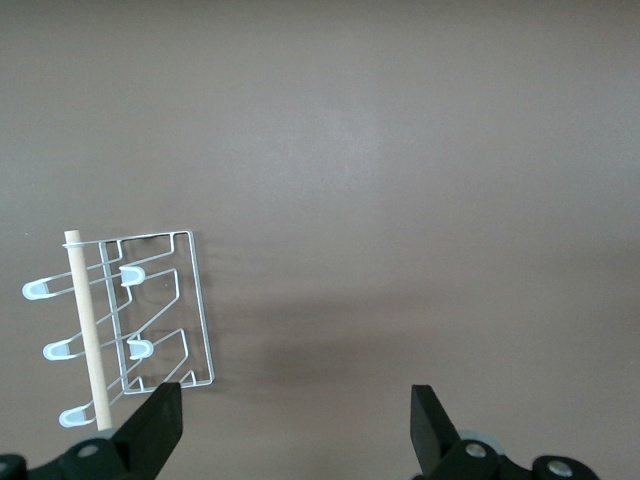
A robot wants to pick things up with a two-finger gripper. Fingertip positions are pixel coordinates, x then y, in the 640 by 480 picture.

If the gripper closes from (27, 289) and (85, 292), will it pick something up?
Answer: Yes

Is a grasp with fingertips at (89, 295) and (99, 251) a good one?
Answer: No

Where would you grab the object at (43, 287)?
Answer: [[54, 264], [57, 302]]

